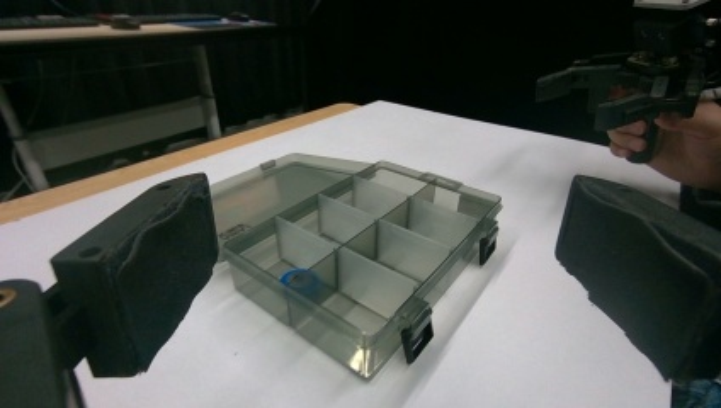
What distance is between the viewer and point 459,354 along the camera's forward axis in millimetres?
230

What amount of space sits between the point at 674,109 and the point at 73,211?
22.25 inches

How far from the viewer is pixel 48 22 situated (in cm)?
115.3

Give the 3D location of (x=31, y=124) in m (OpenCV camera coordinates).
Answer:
(-1.435, -0.346, 1.596)

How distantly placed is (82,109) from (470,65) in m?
1.753

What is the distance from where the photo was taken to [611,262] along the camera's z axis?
0.079m

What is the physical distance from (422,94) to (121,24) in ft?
3.312

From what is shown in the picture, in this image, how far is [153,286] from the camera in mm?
71

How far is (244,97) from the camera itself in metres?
2.556

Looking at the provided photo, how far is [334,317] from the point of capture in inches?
8.00

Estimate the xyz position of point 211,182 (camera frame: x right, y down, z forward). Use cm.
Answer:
(-17.5, -2.5, 43.2)

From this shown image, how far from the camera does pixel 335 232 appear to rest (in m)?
0.328

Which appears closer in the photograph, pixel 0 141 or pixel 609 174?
pixel 609 174

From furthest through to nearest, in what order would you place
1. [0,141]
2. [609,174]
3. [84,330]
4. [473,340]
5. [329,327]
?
[0,141] → [609,174] → [473,340] → [329,327] → [84,330]

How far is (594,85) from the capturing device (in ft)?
1.274

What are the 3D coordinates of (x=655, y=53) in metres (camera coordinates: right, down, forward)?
(0.292, -0.149, 0.362)

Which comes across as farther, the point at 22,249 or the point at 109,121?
the point at 109,121

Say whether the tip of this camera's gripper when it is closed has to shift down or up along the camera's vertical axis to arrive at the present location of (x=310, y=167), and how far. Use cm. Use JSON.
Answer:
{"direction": "up", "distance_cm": 4.7}

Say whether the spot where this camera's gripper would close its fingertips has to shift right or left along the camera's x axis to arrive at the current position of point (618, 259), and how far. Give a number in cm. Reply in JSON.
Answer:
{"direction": "right", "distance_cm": 4.5}

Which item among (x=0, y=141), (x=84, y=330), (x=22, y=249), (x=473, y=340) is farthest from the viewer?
(x=0, y=141)

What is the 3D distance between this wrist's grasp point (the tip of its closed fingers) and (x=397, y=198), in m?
0.223

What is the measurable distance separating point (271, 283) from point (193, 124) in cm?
186.2

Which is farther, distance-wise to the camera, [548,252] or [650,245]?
[548,252]

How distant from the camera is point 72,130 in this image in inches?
57.69

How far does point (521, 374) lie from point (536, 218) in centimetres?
19.7

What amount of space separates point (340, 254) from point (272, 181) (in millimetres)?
200

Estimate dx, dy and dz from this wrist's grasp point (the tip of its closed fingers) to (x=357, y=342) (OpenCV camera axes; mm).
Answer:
(-11, 70, 81)
